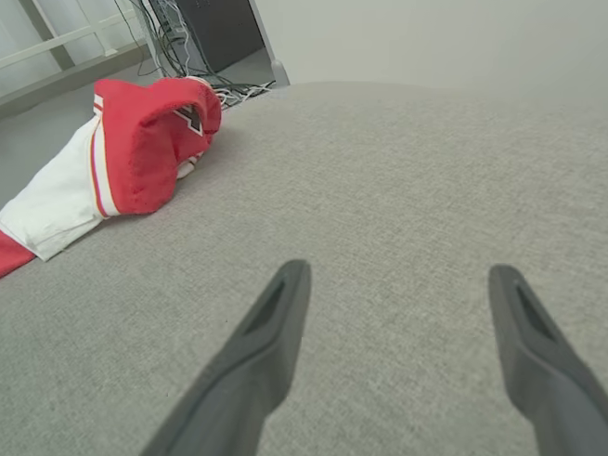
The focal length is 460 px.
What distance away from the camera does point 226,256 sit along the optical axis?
0.857 feet

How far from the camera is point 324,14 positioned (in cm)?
91.3

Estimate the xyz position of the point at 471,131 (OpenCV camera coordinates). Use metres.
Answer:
(0.114, -0.068, 0.303)

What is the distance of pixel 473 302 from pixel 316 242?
3.74 inches

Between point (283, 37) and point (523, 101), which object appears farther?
point (283, 37)

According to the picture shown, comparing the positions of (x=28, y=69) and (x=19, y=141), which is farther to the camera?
(x=28, y=69)

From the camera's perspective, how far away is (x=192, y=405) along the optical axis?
0.241 feet

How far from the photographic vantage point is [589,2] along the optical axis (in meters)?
0.497

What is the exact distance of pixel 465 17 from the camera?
25.73 inches

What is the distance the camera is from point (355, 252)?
0.223 meters

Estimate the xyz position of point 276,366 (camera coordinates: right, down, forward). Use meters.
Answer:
(-0.005, 0.025, 0.084)

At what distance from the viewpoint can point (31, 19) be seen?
2645 mm

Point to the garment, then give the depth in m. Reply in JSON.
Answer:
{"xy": [98, 162], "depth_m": 0.347}

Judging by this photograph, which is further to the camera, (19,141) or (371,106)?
(19,141)

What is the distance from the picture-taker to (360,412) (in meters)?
0.151

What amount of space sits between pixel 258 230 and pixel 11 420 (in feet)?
0.467

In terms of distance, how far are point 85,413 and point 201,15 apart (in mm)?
2082

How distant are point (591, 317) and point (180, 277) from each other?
20.3 cm
